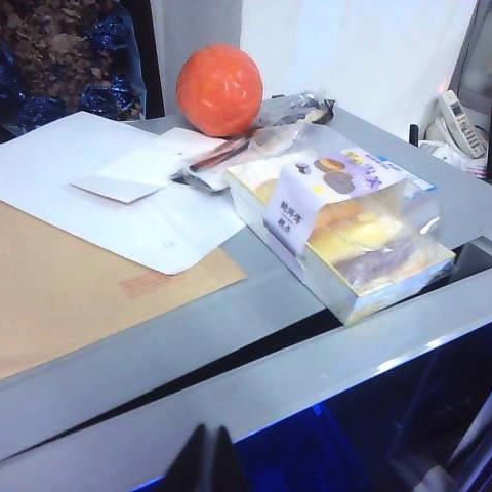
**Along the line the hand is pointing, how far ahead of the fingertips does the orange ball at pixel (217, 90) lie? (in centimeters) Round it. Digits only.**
34

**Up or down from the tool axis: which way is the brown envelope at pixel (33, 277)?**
down

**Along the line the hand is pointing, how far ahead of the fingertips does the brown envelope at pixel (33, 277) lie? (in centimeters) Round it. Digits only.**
16

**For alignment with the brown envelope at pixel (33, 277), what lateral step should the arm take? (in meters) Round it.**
0.12 to the left

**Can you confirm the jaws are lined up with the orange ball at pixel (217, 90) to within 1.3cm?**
nope

